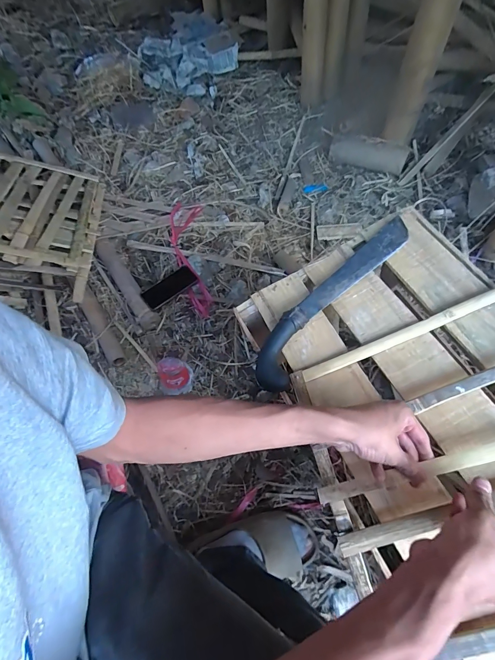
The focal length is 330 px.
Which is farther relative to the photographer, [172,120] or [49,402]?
[172,120]

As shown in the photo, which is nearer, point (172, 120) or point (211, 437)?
point (211, 437)

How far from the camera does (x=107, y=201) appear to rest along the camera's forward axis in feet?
3.525

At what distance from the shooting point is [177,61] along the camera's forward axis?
1478 mm

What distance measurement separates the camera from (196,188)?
1163 mm

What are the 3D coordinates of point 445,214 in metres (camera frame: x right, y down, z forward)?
(0.598, -0.348, 1.001)

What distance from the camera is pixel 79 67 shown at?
4.684ft

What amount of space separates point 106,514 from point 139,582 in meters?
0.096

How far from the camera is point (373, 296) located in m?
0.530

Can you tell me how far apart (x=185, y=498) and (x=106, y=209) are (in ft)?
2.874

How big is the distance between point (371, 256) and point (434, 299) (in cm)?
11.7

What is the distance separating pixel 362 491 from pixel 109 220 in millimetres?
984

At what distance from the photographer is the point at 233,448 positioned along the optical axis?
0.373 m

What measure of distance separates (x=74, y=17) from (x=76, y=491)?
7.386ft

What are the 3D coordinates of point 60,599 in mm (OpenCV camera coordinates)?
(-152, 219, 269)

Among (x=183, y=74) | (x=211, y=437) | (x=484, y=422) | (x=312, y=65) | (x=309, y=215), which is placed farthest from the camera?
(x=183, y=74)

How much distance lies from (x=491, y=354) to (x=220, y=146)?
1.183m

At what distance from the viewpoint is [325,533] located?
0.687 meters

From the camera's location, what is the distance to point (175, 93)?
4.821 feet

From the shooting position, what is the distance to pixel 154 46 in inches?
59.54

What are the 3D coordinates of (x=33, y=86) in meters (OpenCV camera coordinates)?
(-0.926, -1.051, 1.428)

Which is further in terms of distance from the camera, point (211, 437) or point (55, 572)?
point (211, 437)

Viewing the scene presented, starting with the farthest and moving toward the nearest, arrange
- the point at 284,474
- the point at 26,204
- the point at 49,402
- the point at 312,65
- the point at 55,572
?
the point at 312,65
the point at 26,204
the point at 284,474
the point at 55,572
the point at 49,402
